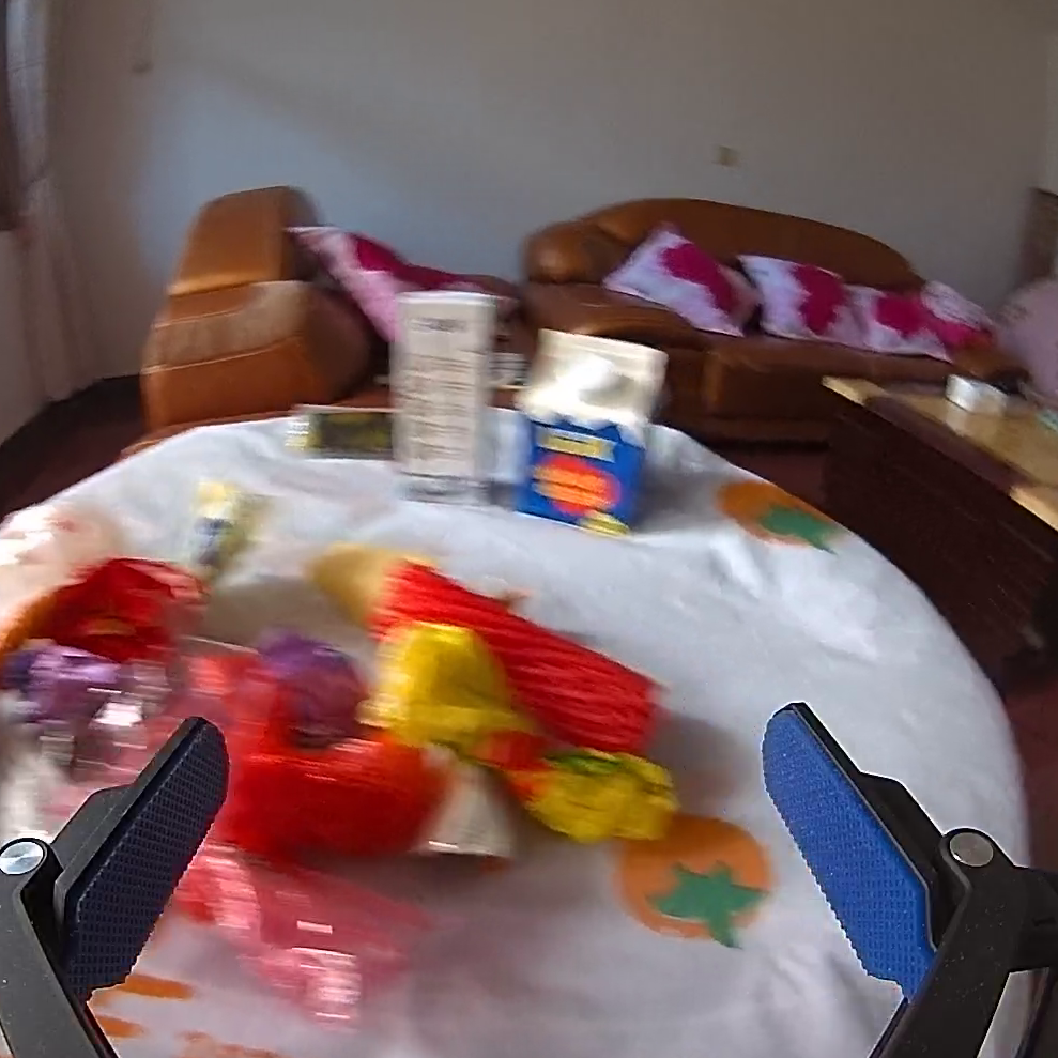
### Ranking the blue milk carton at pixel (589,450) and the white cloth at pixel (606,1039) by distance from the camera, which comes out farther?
the blue milk carton

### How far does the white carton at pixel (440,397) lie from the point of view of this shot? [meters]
Maybe 0.399 meters.

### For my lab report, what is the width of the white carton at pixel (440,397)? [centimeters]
Roughly 6.1 centimeters.

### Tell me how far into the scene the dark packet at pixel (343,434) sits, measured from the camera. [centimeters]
Looks like 47.9 centimeters.

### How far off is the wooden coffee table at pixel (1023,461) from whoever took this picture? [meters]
Looks like 1.096 meters.

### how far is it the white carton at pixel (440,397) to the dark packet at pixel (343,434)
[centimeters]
Just about 11.2 centimeters.

